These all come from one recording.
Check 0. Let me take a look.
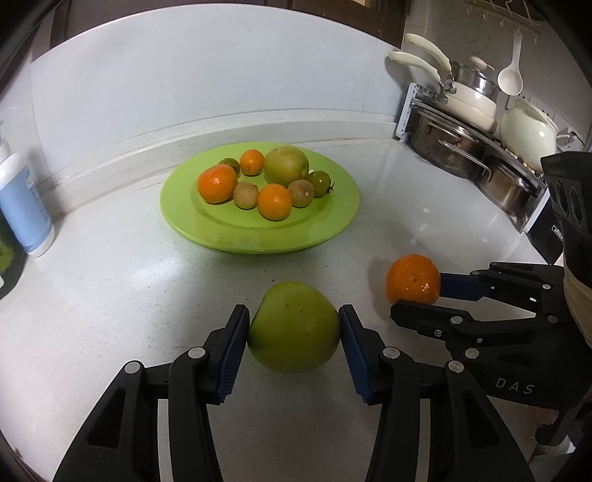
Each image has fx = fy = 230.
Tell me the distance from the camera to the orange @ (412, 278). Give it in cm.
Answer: 13.1 cm.
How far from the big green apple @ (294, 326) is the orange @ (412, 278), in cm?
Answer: 8.5 cm.
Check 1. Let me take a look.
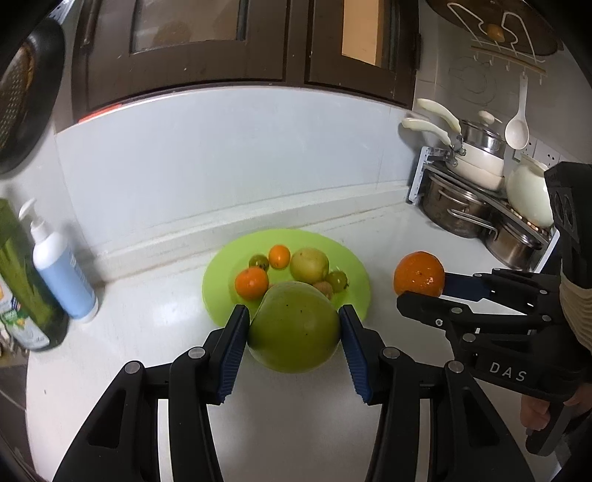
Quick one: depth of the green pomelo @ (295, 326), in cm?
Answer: 9.7 cm.
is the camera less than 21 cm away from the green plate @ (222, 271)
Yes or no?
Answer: No.
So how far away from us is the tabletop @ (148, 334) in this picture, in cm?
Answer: 22.9 cm.
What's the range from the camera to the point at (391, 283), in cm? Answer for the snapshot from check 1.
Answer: 32.4 cm.
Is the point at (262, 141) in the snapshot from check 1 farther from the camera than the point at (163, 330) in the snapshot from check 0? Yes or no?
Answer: Yes.
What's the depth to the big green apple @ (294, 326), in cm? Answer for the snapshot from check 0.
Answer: 9.9 cm.
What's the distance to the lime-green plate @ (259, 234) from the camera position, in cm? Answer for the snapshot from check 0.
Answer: 19.2 cm.
